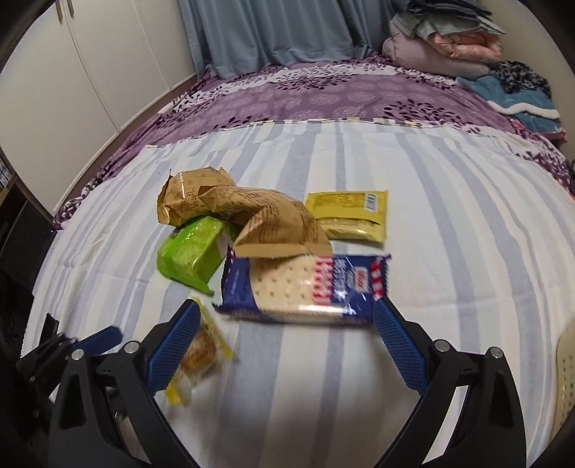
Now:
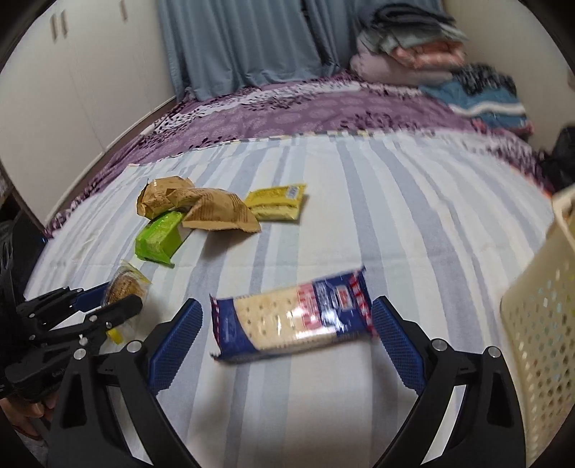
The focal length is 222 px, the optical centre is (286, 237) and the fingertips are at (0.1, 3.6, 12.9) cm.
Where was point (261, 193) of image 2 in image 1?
[327, 198]
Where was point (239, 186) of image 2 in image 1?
[293, 181]
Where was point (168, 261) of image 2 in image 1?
[205, 287]
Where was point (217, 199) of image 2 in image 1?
[283, 212]
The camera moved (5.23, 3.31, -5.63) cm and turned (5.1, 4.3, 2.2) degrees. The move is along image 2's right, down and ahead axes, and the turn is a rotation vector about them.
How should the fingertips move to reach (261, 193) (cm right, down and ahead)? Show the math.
In image 1: (327, 198)
Lens distortion: small
Corrected for the turn = (327, 198) rotated by (-5.1, -4.3, -2.2) degrees = (308, 217)
Disparity in x = 308 - 261 = 47 px
Pixels from centre = 308 - 286 = 22 px
Depth = (focal length * move right - pixels from centre * move ahead) / disparity = (222 * 5.23 - 22 * (-5.63)) / 47 = (1161.06 - (-123.86)) / 47 = 1284.92 / 47 = 27.3 cm
Right of the camera ~ -3.2 cm
Down from the camera ~ -5.5 cm
From the fingertips = (right, down, depth) - fingertips = (-3.2, -5.5, 27.3) - (0.1, 3.6, 12.9) = (-3.3, -9.1, 14.4) cm
Between the fingers? no
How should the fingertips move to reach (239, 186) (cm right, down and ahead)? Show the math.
In image 1: (293, 181)
Lens distortion: small
Corrected for the turn = (293, 181) rotated by (-5.1, -4.3, -2.2) degrees = (275, 202)
Disparity in x = 275 - 239 = 36 px
Pixels from centre = 275 - 286 = -11 px
Depth = (focal length * move right - pixels from centre * move ahead) / disparity = (222 * 5.23 - (-11) * (-5.63)) / 36 = (1161.06 - 61.93) / 36 = 1099.13 / 36 = 30.5 cm
Right of the camera ~ -6.7 cm
Down from the camera ~ -7.3 cm
From the fingertips = (right, down, depth) - fingertips = (-6.7, -7.3, 30.5) - (0.1, 3.6, 12.9) = (-6.8, -10.9, 17.6) cm
Between the fingers? no
